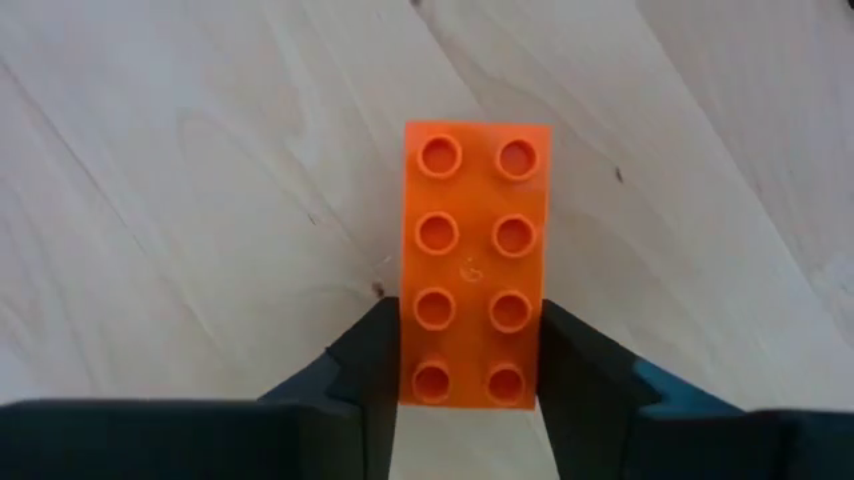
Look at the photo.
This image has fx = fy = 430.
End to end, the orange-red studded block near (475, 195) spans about 6.3 cm.
